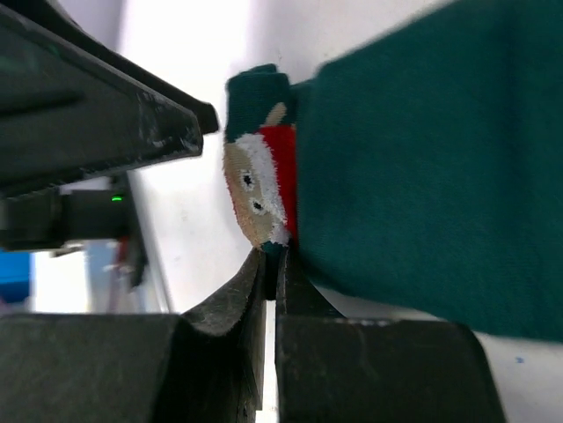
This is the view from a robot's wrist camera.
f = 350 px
Straight-line distance, the spot at (233, 199) to the spot at (475, 163)? Give it in centimeters.
=> ~8.4 centimeters
Is the distance from the camera to the spot at (233, 199) greater than the distance to the spot at (186, 81)?
=> no
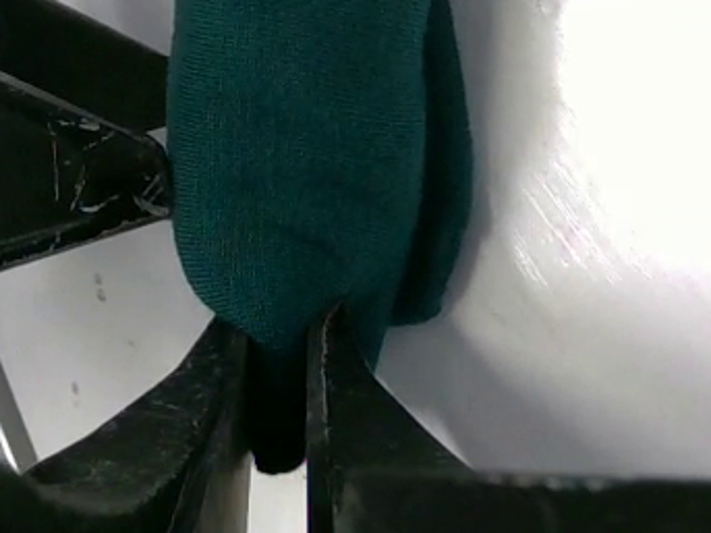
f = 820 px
Straight-line distance, the spot at (461, 125) to the spot at (531, 247)? Give it in centimeters.
=> ~2.3 centimeters
Is the distance from the camera to the spot at (531, 247) greater than the distance to the spot at (152, 229)?
=> no
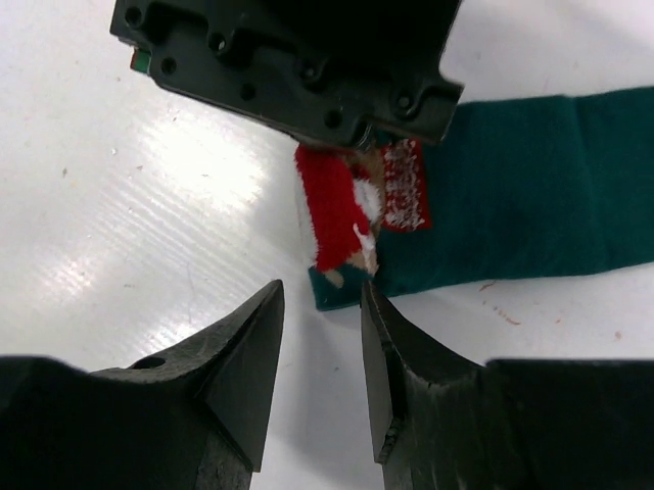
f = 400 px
Straight-line distance, the spot at (373, 194) to the spot at (351, 272)? Give it in centimeters.
=> ~3.5 centimeters
Is the distance from the camera to the spot at (351, 272) greater than the distance to the spot at (407, 109)?
=> yes
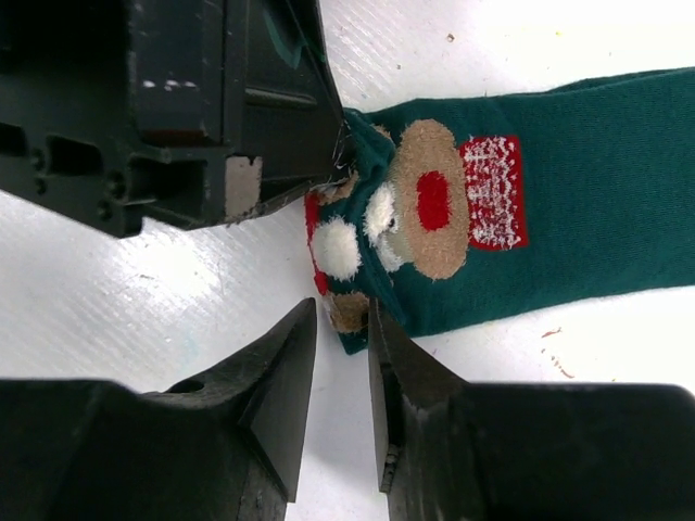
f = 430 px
Straight-line distance, the spot at (155, 350) to the spot at (135, 316)? Give it in centimeters.
=> ~1.5 centimeters
